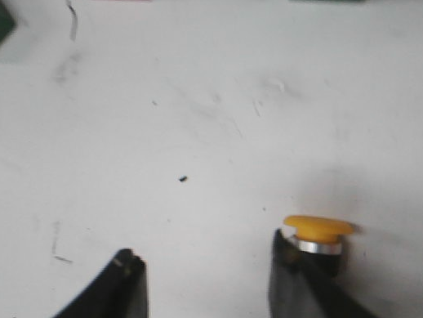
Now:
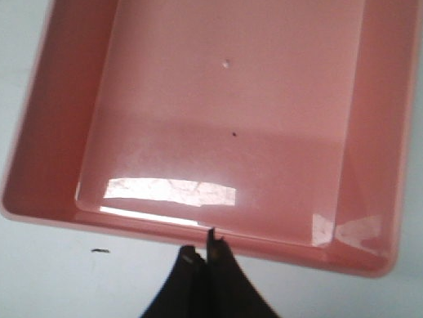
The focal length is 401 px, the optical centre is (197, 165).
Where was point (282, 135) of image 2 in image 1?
out of view
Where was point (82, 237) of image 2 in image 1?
out of view
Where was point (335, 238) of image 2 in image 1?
out of view
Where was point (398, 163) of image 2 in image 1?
out of view
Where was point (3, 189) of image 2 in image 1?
out of view
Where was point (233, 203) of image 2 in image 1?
out of view
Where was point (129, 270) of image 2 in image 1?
out of view
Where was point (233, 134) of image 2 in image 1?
out of view
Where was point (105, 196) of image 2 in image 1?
out of view
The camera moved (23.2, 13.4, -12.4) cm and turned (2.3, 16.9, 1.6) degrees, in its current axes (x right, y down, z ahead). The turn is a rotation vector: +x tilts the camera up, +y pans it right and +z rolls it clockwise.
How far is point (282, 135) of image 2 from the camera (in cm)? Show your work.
Match in image 1: out of view, so can't triangulate
Estimated depth ≈ 34.9 cm
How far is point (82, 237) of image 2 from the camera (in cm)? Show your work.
Match in image 1: out of view, so can't triangulate
Estimated depth ≈ 34.5 cm
